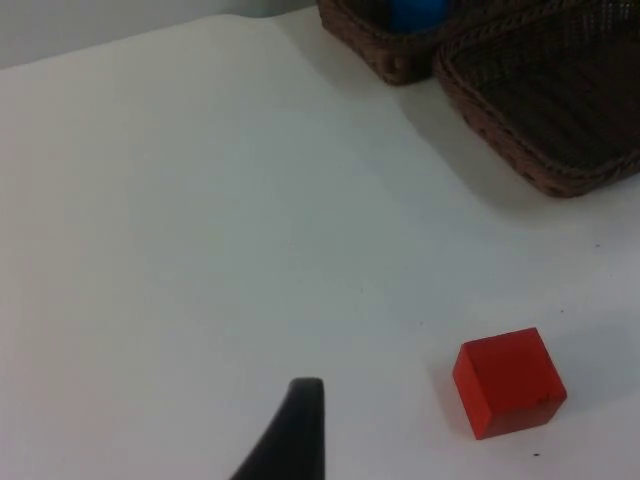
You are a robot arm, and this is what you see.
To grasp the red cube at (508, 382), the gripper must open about 2.6 inches.
